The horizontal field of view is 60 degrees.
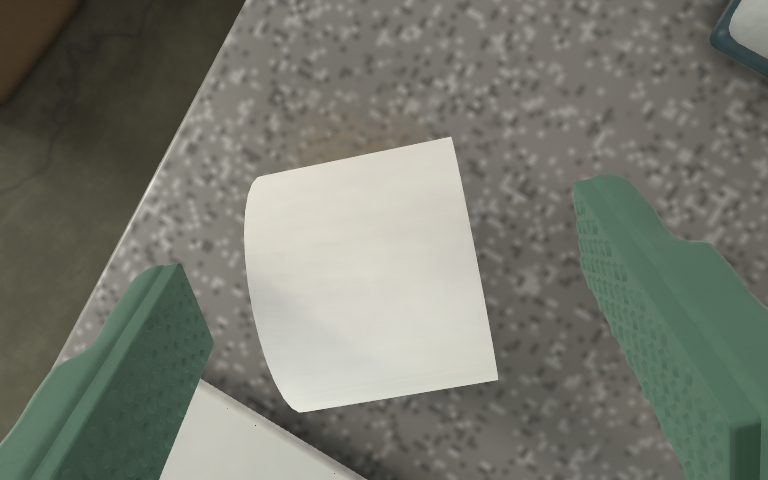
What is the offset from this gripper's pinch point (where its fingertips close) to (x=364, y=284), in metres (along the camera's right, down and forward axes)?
(-0.004, 0.006, 0.009)

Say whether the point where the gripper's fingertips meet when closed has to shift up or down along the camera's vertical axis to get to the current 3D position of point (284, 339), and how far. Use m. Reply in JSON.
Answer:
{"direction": "down", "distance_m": 0.019}

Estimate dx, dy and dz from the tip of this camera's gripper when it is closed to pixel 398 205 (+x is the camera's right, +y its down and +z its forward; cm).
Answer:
(0.4, -1.2, 1.2)

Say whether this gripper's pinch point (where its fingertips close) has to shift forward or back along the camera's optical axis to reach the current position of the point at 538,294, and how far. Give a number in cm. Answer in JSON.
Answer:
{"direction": "forward", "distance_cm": 7.2}

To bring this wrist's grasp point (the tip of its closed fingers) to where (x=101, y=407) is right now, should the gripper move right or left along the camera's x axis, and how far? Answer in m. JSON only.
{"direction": "left", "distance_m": 0.043}

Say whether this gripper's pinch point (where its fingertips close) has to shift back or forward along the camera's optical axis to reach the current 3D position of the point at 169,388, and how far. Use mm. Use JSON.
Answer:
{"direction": "back", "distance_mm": 20}

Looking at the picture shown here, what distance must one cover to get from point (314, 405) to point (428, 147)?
7.4 centimetres

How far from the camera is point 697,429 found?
8.1cm

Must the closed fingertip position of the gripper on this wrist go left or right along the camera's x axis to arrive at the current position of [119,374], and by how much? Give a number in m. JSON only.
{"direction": "left", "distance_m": 0.043}

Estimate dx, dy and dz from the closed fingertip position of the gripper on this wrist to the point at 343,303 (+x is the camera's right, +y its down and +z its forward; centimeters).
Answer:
(-0.9, 1.1, 1.0)

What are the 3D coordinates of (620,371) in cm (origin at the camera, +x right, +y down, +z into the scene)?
(7.7, 4.3, 21.7)

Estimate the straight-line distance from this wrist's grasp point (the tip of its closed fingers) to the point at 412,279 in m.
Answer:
0.01

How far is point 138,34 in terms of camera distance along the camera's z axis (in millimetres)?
1045

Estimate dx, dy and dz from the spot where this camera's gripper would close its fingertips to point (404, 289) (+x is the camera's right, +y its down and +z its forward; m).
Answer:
(0.005, 0.007, 0.008)

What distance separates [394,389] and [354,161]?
2.36 inches

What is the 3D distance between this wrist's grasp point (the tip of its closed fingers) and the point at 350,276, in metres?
0.01

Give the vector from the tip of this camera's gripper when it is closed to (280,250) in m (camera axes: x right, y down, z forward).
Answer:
(-0.024, -0.002, 0.013)

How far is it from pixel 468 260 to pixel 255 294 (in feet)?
0.17

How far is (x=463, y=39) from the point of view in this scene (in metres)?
0.21

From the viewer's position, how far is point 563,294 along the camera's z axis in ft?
0.71
